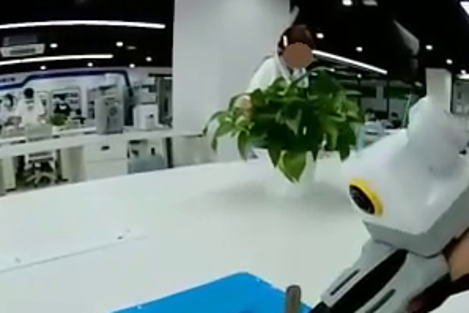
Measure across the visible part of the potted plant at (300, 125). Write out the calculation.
True size: about 33.1 cm
Edge pixels: (237, 148), (359, 106)
Size in the image = sqrt((359 - 237)^2 + (148 - 106)^2) = 129 px
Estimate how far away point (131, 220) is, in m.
0.680
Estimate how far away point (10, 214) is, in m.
0.695
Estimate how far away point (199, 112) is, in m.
3.397
